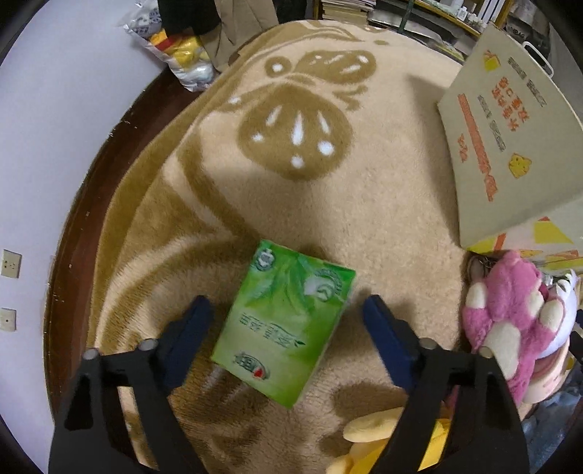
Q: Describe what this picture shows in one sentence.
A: A green rectangular item lies on a tan, paw-print-patterned fabric between two dark gripper fingers, with plush toys and a pale printed box at the right.
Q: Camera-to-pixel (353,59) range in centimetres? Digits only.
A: 18.0
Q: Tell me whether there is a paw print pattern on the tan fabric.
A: Yes, the tan fabric has a brown paw print on it.
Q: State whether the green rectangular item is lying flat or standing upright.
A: The green item is lying flat on the fabric.
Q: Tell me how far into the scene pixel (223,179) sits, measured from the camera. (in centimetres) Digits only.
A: 14.6
